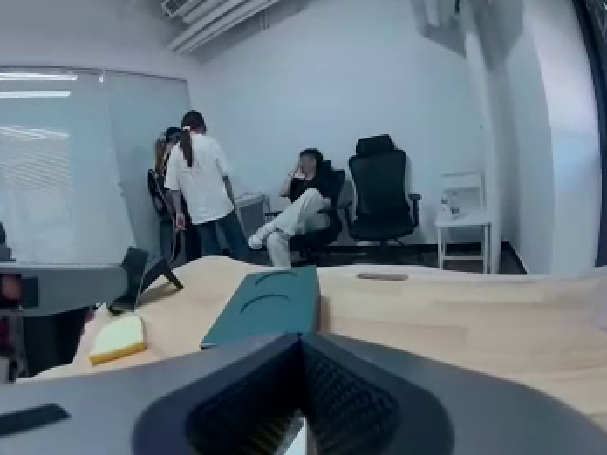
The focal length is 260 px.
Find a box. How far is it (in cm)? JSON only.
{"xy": [267, 302], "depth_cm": 41.2}
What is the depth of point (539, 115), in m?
1.021
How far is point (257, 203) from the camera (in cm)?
296.7
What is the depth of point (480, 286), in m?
0.436
